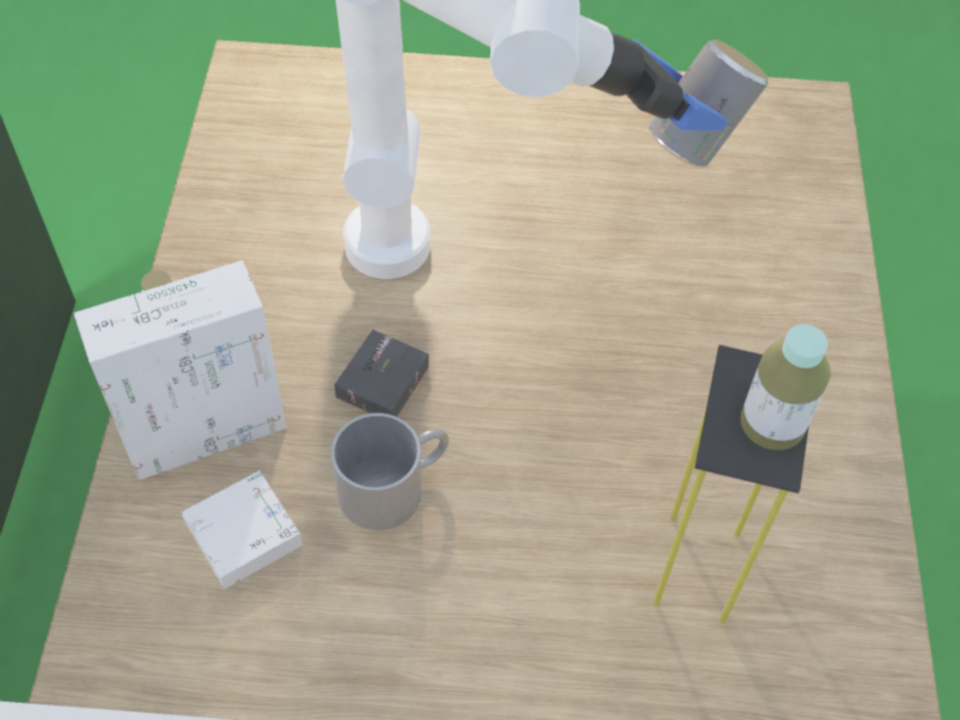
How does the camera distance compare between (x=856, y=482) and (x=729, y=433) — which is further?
(x=856, y=482)

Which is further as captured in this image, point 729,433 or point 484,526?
point 484,526

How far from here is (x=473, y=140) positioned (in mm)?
1571

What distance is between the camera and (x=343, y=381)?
1.326 metres

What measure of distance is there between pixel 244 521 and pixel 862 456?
652 mm

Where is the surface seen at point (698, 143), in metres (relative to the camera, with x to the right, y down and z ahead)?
(0.219, -0.217, 1.240)

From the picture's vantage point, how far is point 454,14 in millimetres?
1088

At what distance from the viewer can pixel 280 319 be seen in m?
1.404

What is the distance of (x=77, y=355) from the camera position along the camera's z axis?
84.16 inches

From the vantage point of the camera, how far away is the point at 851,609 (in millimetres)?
1220

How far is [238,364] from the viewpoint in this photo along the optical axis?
3.930ft

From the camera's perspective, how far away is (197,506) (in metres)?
1.236

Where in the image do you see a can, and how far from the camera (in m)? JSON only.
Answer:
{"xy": [720, 92], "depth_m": 1.213}

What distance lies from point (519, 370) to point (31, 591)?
0.957 m

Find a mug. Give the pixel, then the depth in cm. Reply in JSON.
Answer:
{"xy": [380, 464], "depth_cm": 129.5}

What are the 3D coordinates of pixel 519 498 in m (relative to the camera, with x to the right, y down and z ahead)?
(0.041, 0.144, 1.281)

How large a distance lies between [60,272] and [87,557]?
1.006 metres

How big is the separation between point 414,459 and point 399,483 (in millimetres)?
73
